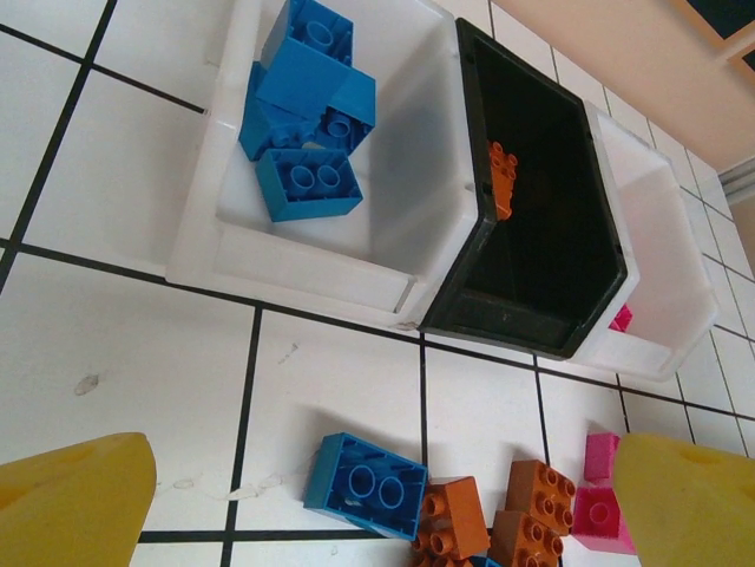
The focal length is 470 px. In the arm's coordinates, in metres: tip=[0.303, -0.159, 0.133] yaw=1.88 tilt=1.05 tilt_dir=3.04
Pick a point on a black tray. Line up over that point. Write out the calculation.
Black tray: at (553, 260)
Going straight down, the gripper lands at: (204, 484)
Gap right in the picture: about 0.196 m
Gap up in the picture: about 0.144 m
Picture right, in the arm's axes = (cos(yaw), sin(yaw)) = (cos(1.88), sin(1.88)) = (-0.304, 0.953)
Picture up, in the arm's axes = (-sin(yaw), cos(yaw)) = (-0.953, -0.304)
Move = gap right * picture right + gap up * picture up = 0.196 * (-0.304, 0.953) + 0.144 * (-0.953, -0.304) = (-0.197, 0.143) m
New position = tip + move = (0.303, -0.159) + (-0.197, 0.143) = (0.106, -0.016) m
Length of the move = sqrt((-0.197)^2 + 0.143^2) = 0.243 m
Lined up to begin with (within 0.02 m)? 0.243 >= 0.02, so no
